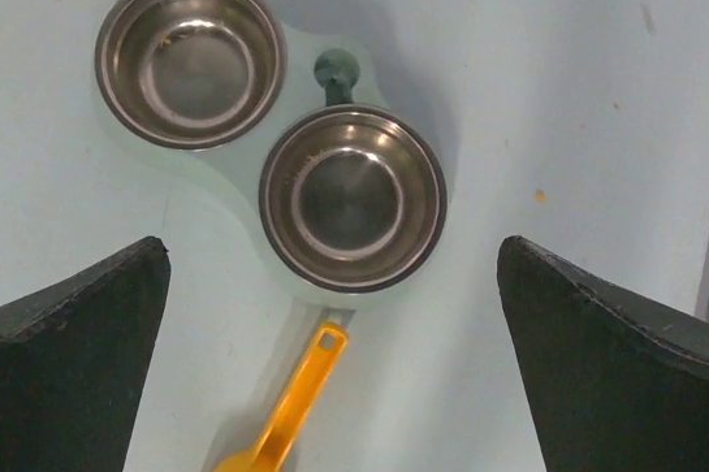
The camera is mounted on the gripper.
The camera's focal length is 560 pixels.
How far forward is the yellow scoop, measured from the fingertips along where the gripper points? Use mm. A rough figure will do.
Answer: 12 millimetres.
Side of the yellow scoop with respect to the end effector: left or right?
a: left b: right
Answer: a
